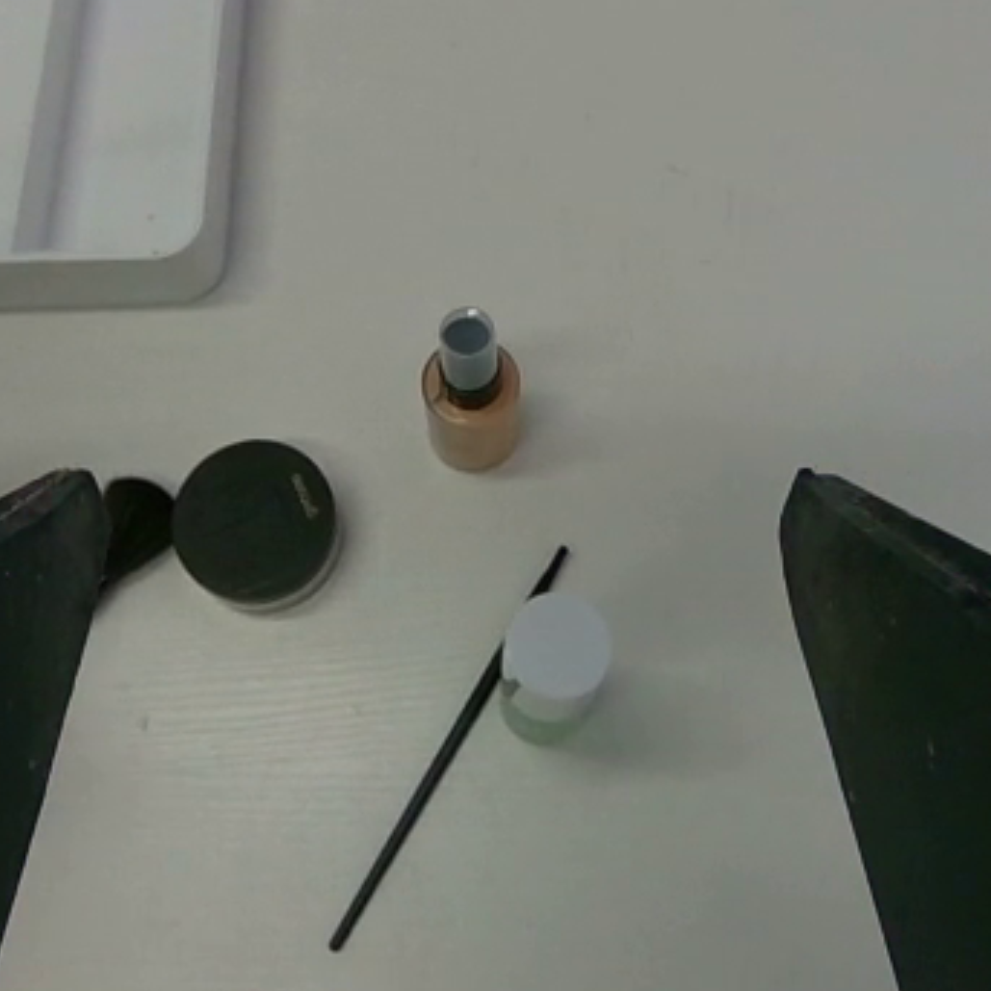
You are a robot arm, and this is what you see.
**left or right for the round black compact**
Left.

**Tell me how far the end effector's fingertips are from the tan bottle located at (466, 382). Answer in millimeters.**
244 mm.

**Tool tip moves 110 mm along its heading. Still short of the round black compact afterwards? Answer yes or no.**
Yes.

